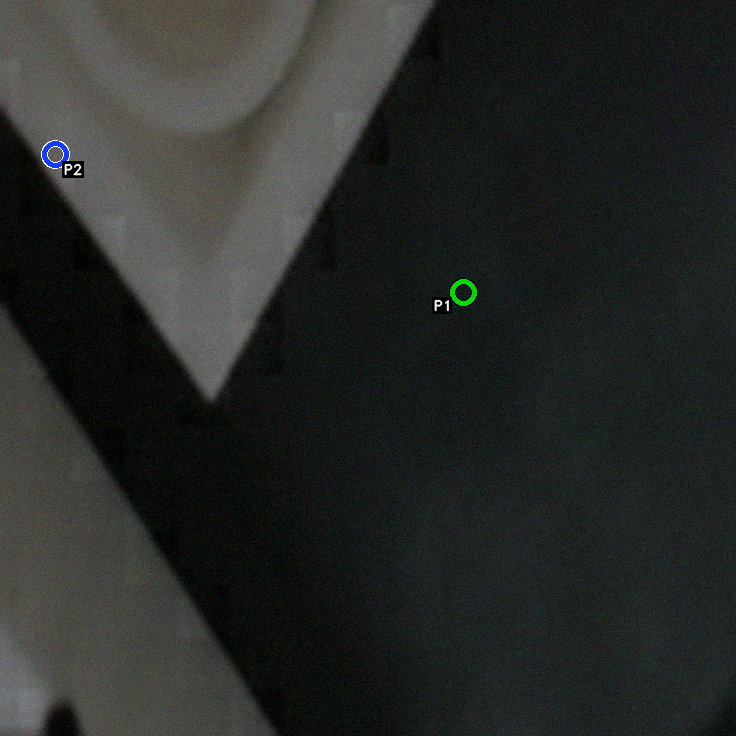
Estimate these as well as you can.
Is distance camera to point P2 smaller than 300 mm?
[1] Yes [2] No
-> [1] Yes
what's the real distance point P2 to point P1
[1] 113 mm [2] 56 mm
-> [2] 56 mm
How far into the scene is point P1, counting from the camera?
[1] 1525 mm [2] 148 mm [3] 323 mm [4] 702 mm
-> [2] 148 mm
